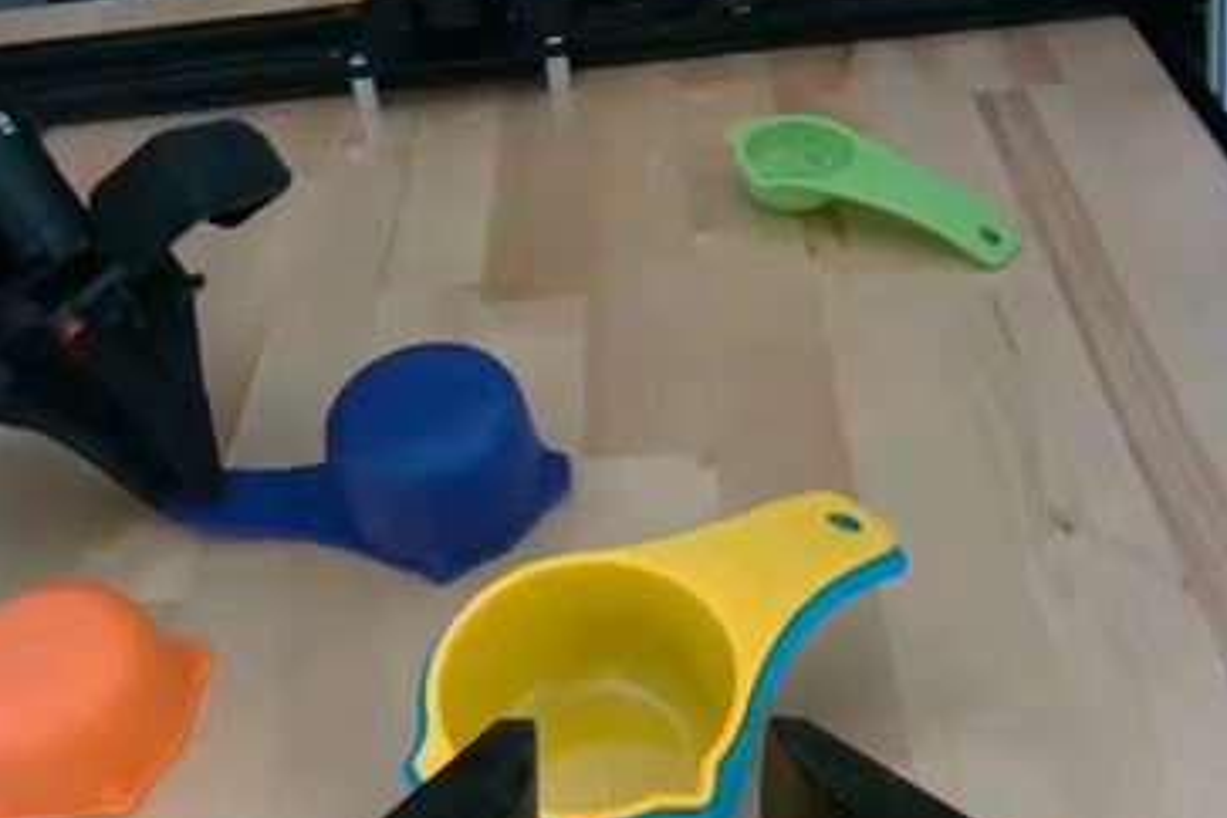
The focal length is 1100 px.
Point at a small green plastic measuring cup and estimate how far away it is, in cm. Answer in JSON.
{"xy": [809, 163], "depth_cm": 48.0}
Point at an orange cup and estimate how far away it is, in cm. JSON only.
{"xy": [72, 681], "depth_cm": 31.8}
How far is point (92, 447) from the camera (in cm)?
37.6
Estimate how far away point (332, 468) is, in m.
0.37
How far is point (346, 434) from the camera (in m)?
0.36
